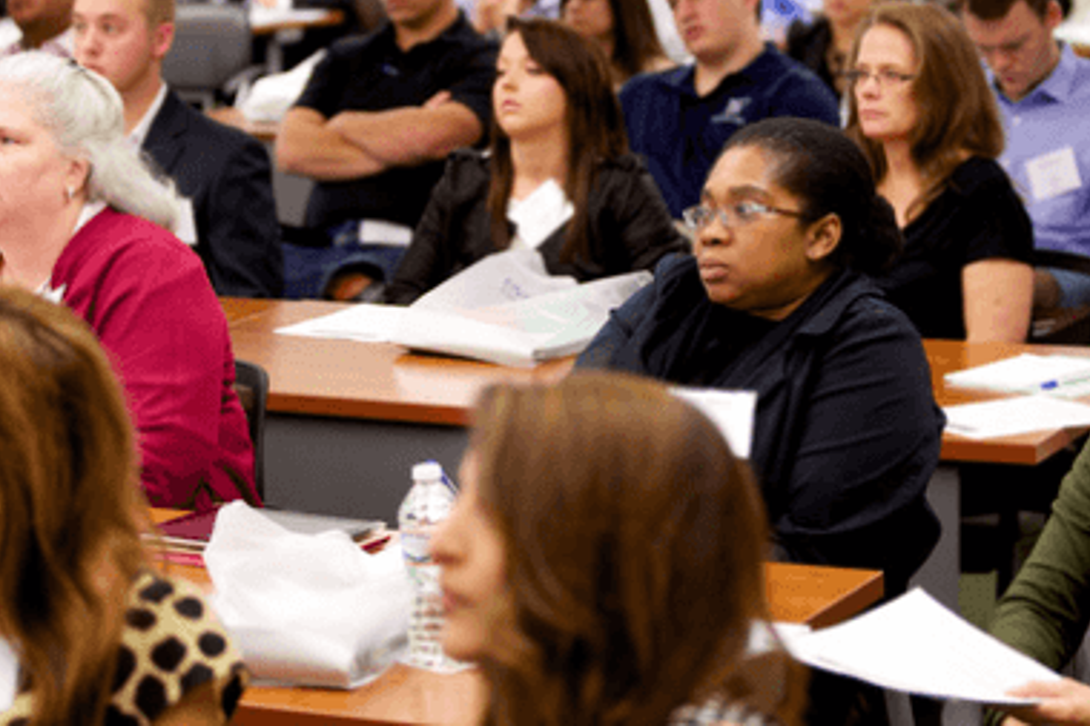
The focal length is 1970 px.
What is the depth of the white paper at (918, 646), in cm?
225.6
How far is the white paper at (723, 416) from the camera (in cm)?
271.9
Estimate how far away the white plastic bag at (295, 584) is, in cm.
220.9
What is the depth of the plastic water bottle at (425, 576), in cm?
249.8
